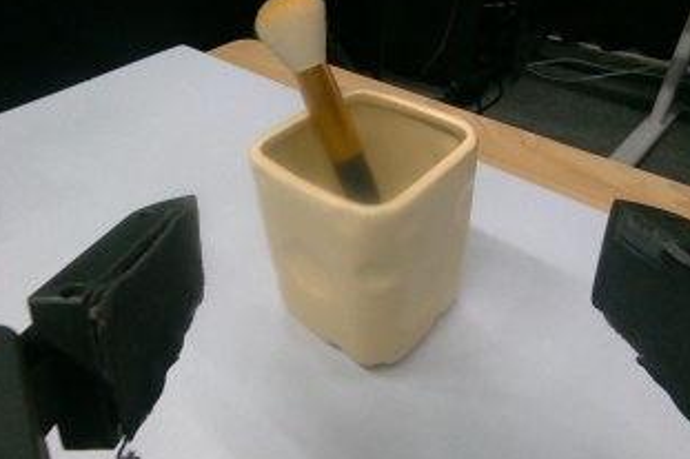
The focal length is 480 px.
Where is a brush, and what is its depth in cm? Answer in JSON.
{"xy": [289, 18], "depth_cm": 20.1}
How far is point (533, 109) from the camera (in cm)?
170.3
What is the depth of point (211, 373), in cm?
25.3
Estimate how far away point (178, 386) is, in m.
0.248
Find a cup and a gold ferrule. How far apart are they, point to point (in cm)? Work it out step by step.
Cup: at (364, 258), depth ≈ 19.0 cm
Gold ferrule: at (331, 123), depth ≈ 22.4 cm
Gap across the image ≈ 6.0 cm
Depth gap = 22.4 - 19.0 = 3.4 cm
Distance = √(gap across the image² + depth gap²) = √(6.0² + 3.4²) = 6.9 cm
